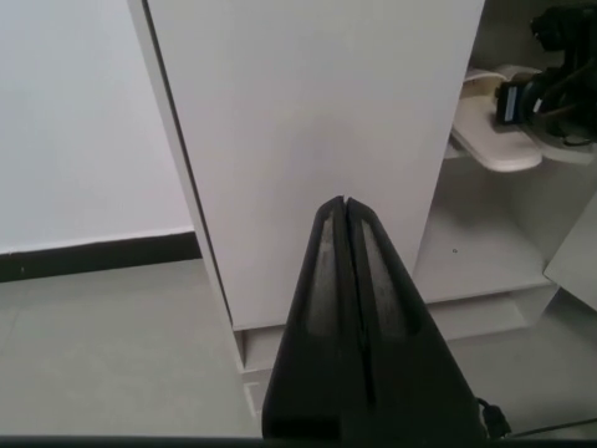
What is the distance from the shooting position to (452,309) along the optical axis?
73.2 centimetres

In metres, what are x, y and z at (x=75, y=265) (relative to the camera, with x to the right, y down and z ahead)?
(-0.444, 0.083, 0.812)

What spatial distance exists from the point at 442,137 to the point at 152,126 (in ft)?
1.52

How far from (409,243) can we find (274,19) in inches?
12.42

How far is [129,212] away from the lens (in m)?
0.77

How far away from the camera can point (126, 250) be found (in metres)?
0.81

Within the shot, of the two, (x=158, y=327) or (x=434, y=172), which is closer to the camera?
(x=434, y=172)

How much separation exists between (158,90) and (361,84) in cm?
17.1

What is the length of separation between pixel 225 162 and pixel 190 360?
450 millimetres

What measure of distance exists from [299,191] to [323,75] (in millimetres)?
124

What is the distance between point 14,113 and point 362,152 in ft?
1.80

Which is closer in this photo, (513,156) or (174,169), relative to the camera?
(513,156)

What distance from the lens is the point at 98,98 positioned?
62.5 centimetres

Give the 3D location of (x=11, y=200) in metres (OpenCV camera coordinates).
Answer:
(-0.501, -0.040, 0.716)

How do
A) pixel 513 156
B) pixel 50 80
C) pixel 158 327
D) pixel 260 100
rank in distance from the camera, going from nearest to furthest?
pixel 260 100 < pixel 513 156 < pixel 50 80 < pixel 158 327

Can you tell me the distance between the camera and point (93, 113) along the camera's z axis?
0.64 metres

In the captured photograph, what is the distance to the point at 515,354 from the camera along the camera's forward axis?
69.4 cm

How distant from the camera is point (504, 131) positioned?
0.47m

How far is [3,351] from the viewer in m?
0.72

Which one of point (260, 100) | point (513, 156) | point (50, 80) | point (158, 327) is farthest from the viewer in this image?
point (158, 327)

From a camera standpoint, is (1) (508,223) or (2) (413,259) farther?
(1) (508,223)

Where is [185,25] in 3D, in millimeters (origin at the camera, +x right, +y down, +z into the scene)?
(-83, -147, 302)

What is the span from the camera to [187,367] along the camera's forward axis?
696mm
